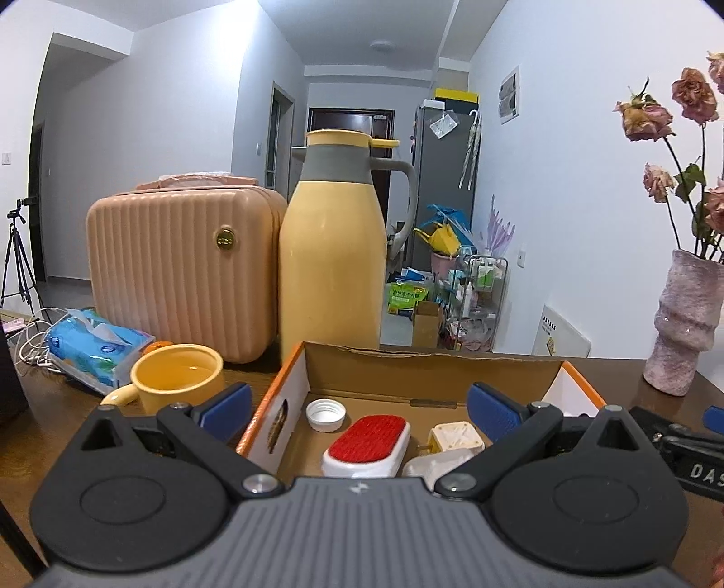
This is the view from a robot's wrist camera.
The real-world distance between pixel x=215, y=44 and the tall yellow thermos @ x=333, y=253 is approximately two hundred ninety-two centimetres.
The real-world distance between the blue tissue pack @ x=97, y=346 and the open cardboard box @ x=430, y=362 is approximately forty centimetres.
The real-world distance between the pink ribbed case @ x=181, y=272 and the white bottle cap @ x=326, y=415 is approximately twenty-five centimetres.
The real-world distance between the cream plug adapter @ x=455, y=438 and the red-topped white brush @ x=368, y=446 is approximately ten centimetres.
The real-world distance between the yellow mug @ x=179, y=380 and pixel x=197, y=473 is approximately thirty-two centimetres.
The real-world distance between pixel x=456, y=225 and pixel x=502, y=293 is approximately sixty-one centimetres.
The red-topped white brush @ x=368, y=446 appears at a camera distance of twenty-four centimetres.
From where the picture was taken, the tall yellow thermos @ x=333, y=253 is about thirty-eight centimetres away.
